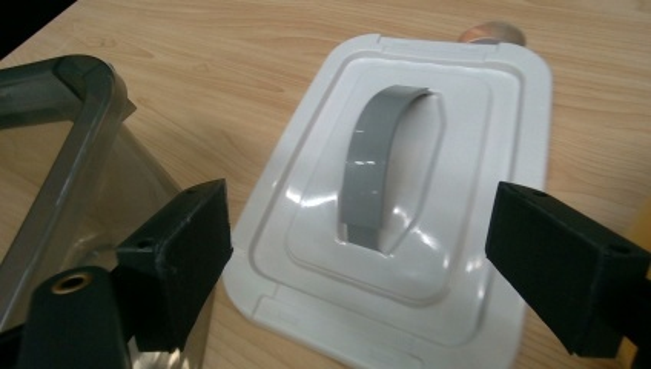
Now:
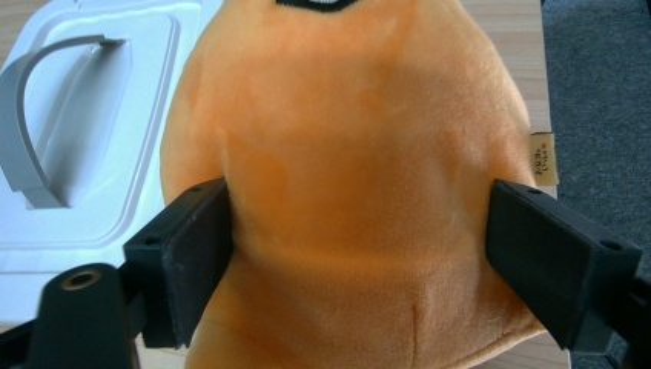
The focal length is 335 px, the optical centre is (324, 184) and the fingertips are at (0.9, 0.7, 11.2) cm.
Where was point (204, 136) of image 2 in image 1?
out of view
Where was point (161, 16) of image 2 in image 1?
[471, 79]
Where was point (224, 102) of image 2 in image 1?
out of view
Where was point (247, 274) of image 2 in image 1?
out of view
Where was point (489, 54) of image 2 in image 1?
out of view
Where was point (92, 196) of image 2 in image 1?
[408, 248]
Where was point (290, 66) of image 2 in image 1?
out of view
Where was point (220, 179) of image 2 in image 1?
out of view
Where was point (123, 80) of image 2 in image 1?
[433, 134]
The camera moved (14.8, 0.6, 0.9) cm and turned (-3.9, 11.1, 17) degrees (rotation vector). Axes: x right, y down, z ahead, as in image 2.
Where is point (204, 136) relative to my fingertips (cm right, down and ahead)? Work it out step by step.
Same point in image 1: out of view, so can't triangulate
Depth ~ 10.4 cm
Right of the camera = (x - centre x) * depth / focal length = (204 - 324) * 10.4 / 335 = -3.7 cm
Down from the camera = (y - centre y) * depth / focal length = (136 - 184) * 10.4 / 335 = -1.5 cm
From the fingertips = (right, down, depth) - fingertips = (-3.7, -1.5, 10.4) - (0.9, 0.7, 11.2) = (-4.6, -2.2, -0.8) cm
If I closed now, would that point be between the fingertips? no
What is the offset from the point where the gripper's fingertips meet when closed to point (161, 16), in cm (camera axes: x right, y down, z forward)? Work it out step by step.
Same point in image 1: (471, 79)
Lens distortion: small
With the camera's turn undone = (471, 79) rotated by (3.9, -11.1, -17) degrees = (364, 32)
Shift in x = 364 - 161 = 203 px
Pixels from centre = 364 - 324 = 40 px
Depth = (focal length * move right - pixels from centre * move ahead) / shift = (335 * 14.8 - 40 * 0.9) / 203 = (4958 - 36) / 203 = 4922 / 203 = 24.2 cm
Right of the camera ~ -11.9 cm
Down from the camera ~ -12.3 cm
From the fingertips = (right, down, depth) - fingertips = (-11.9, -12.3, 24.2) - (0.9, 0.7, 11.2) = (-12.8, -13.0, 13.0) cm
If I closed now, would that point be between the fingertips? no
